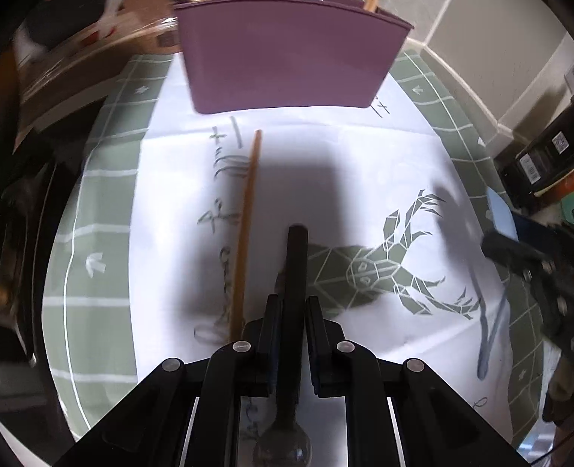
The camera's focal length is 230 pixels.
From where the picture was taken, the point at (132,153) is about 144 mm away.
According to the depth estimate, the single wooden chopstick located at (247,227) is 140 mm from the camera.
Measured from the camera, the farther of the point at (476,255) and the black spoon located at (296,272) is the point at (476,255).
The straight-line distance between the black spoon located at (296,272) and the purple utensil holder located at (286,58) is 153 mm.
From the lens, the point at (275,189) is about 151 mm away.
